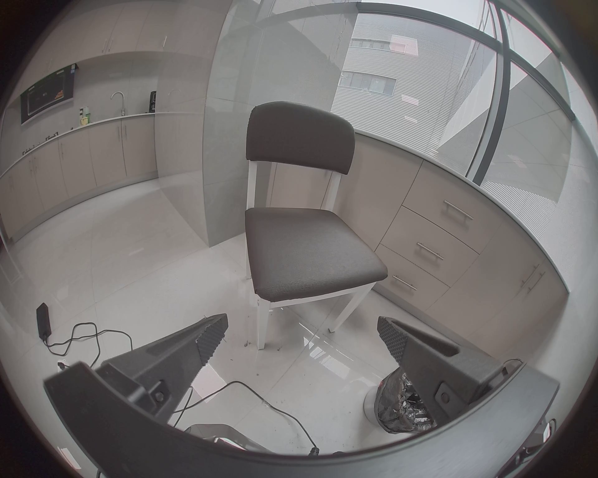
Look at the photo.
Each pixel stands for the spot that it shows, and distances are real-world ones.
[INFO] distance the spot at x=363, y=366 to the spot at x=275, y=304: 22.8 in.
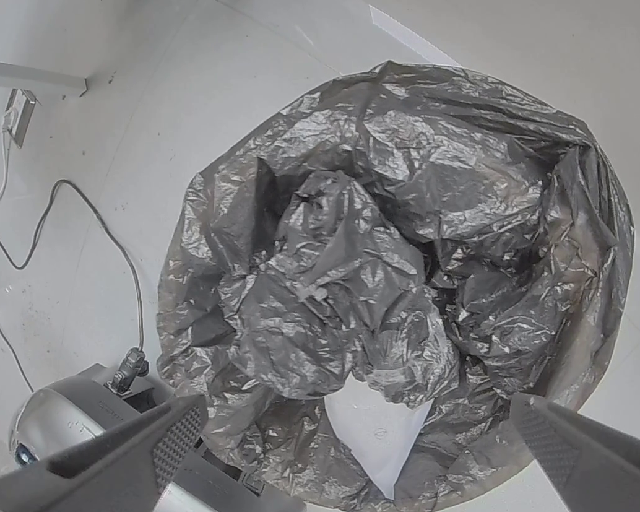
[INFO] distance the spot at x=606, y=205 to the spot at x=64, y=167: 28.1 in.
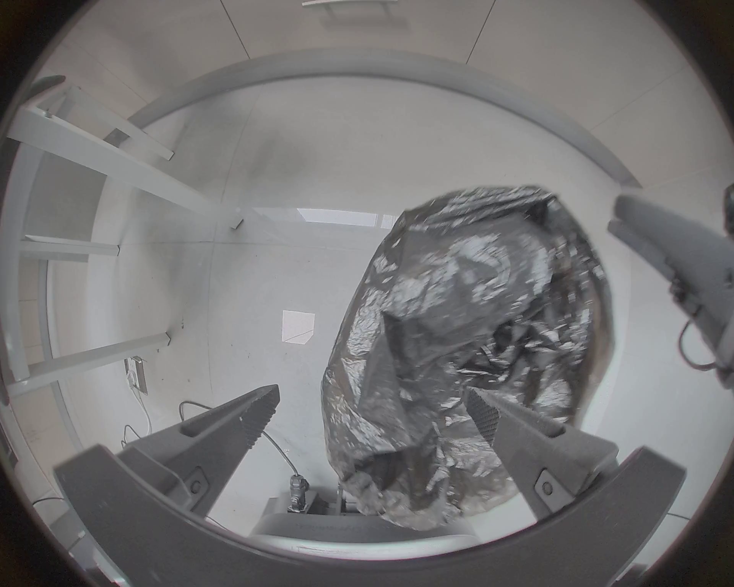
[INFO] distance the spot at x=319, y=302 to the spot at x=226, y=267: 8.1 in.
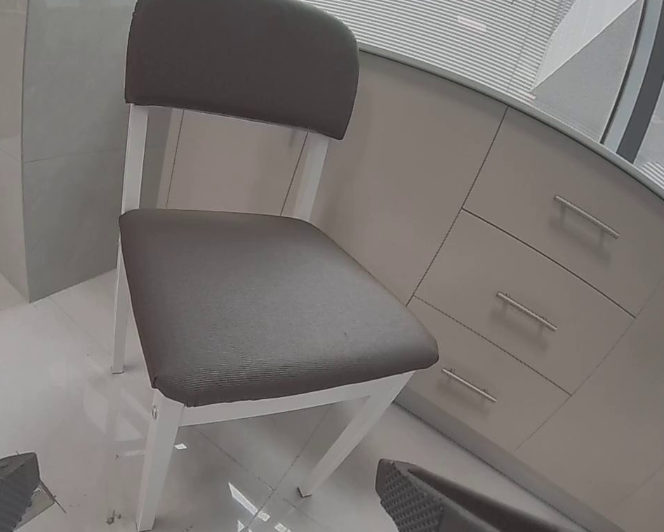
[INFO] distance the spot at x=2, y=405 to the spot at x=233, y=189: 30.6 in.
